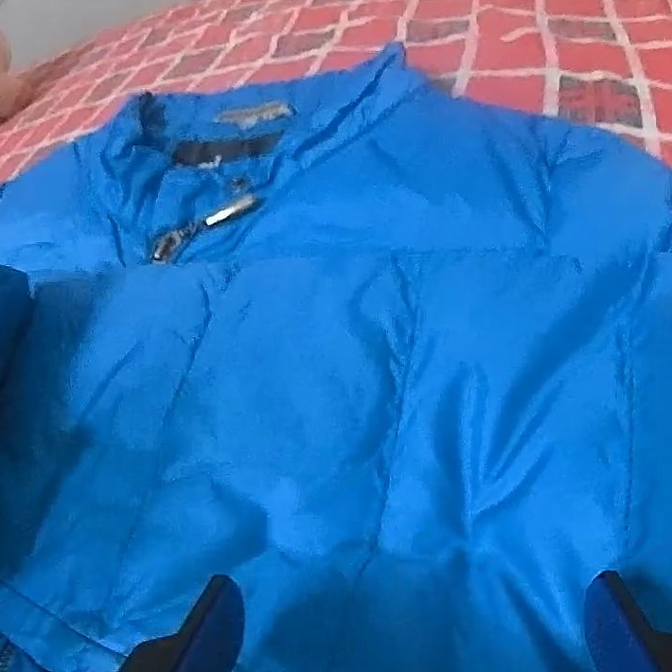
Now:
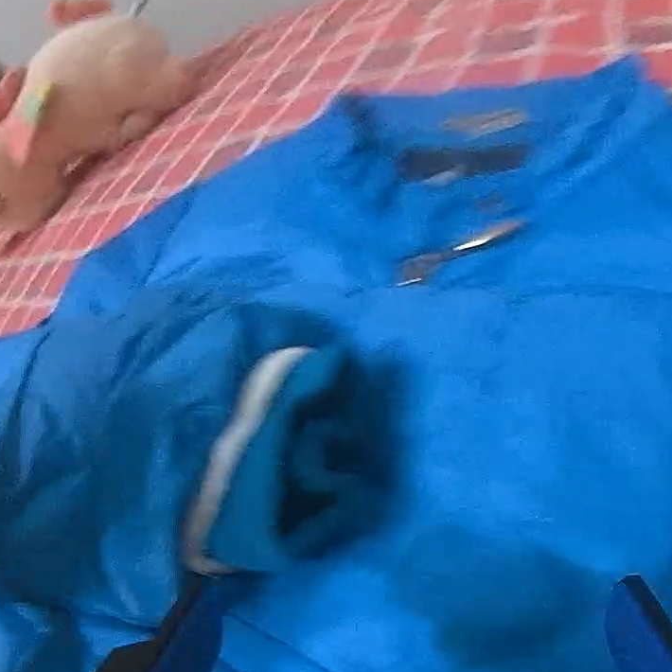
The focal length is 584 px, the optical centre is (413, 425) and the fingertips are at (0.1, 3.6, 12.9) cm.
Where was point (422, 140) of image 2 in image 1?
[197, 132]
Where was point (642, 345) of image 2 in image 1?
[335, 292]
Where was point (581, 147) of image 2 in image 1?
[329, 126]
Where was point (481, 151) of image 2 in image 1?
[249, 139]
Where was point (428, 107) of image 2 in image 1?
[210, 103]
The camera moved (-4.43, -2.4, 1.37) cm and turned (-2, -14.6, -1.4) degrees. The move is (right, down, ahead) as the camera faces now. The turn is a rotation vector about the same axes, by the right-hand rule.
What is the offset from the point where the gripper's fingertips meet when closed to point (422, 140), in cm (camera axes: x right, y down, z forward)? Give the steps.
In image 1: (197, 132)
Lens distortion: too large to triangulate
Depth by eye ≈ 26.0 cm
Right of the camera ≈ 0.5 cm
Down from the camera ≈ -13.9 cm
From the fingertips = (right, down, depth) - fingertips = (0.5, -13.9, 26.0) - (0.1, 3.6, 12.9) = (0.4, -17.5, 13.1) cm
Would the fingertips close on that exact spot? no
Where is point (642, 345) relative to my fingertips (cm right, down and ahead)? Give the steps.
In image 1: (335, 292)
Lens distortion: too large to triangulate
Depth by eye ≈ 16.0 cm
Right of the camera ≈ 6.7 cm
Down from the camera ≈ -2.3 cm
From the fingertips = (right, down, depth) - fingertips = (6.7, -2.3, 16.0) - (0.1, 3.6, 12.9) = (6.6, -5.9, 3.1) cm
Would the fingertips close on that exact spot? no
